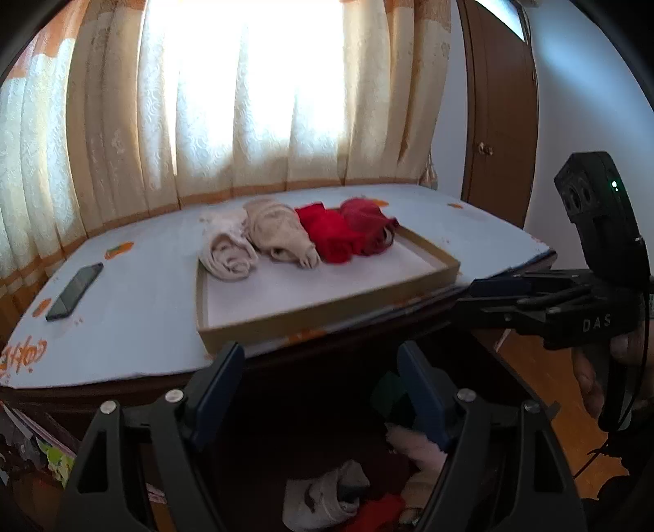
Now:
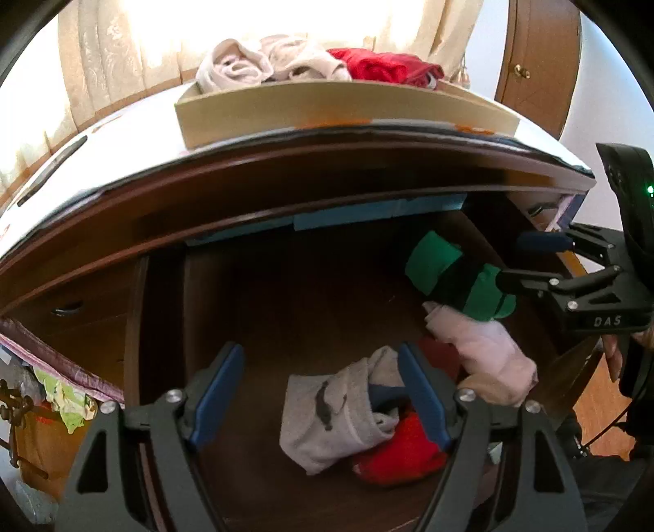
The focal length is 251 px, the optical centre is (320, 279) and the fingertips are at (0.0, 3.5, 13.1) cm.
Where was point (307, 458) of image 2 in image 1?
[300, 529]
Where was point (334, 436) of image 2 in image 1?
[317, 516]
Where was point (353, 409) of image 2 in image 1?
[327, 500]
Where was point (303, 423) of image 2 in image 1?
[297, 509]
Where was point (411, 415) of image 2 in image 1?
[367, 502]
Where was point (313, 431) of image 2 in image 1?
[304, 513]
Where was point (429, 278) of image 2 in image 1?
[386, 405]
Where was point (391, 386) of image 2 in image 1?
[354, 485]
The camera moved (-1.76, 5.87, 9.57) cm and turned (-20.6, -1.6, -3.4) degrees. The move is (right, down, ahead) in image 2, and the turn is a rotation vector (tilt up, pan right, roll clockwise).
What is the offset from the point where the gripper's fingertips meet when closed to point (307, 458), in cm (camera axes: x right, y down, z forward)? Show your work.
Same point in image 1: (300, 529)
Lens distortion: too large to triangulate
Depth ≈ 13.3 cm
Right of the camera ≈ -0.8 cm
Down from the camera ≈ 11.7 cm
Offset = (right, down, depth) - fingertips = (-0.8, 11.7, 13.3) - (0.0, 3.5, 13.1) = (-0.8, 8.2, 0.2) cm
Would the fingertips close on that exact spot? no
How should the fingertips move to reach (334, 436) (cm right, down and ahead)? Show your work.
Same point in image 1: (317, 516)
Lens distortion: too large to triangulate
Depth ≈ 13.0 cm
Right of the camera ≈ 0.9 cm
Down from the camera ≈ 9.5 cm
Offset = (right, down, depth) - fingertips = (0.9, 9.5, 13.0) - (0.0, 3.5, 13.1) = (0.9, 6.0, -0.1) cm
Would the fingertips close on that exact spot? no
